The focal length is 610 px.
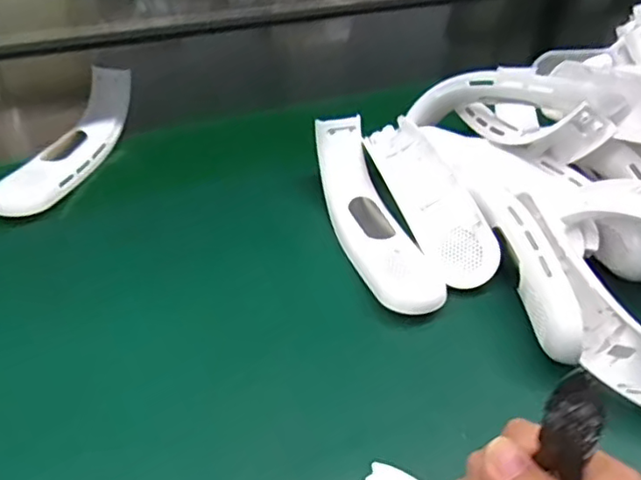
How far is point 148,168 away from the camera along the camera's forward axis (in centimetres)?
66.8

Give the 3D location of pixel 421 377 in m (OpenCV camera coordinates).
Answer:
(0.065, 0.088, 0.392)

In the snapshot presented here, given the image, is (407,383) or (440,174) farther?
(440,174)

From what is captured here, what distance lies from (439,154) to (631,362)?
0.215 m

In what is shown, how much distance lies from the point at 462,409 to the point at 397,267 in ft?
0.394

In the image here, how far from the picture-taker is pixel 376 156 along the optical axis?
1.758 feet

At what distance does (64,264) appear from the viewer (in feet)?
1.954

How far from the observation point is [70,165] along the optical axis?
562mm

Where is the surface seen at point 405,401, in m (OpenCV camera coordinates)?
(0.052, 0.101, 0.379)

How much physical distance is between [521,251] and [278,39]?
2.434 metres

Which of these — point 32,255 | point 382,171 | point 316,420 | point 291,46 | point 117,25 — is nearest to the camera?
point 316,420

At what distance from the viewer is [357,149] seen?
0.540m

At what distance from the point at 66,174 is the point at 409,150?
308mm

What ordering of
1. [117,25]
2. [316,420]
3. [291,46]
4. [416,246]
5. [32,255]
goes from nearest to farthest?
[316,420]
[416,246]
[32,255]
[117,25]
[291,46]

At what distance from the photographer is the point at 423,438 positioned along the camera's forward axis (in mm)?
355

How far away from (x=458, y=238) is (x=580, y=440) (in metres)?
0.277

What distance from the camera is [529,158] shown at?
1.764 feet

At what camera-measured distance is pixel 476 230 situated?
47.4 cm

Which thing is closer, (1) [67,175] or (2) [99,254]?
(1) [67,175]

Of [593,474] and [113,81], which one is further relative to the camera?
[113,81]

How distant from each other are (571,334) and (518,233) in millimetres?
91

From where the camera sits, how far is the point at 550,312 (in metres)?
0.406

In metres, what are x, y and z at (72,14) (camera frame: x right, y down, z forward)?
(-0.712, -0.648, 1.748)
